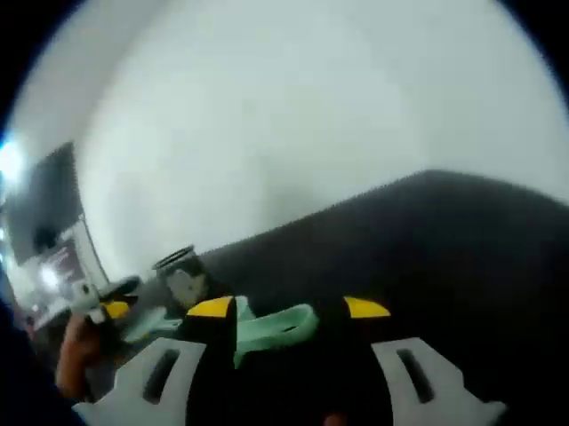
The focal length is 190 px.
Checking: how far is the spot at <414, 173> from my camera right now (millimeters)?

About 495 mm.

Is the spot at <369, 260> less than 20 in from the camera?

yes

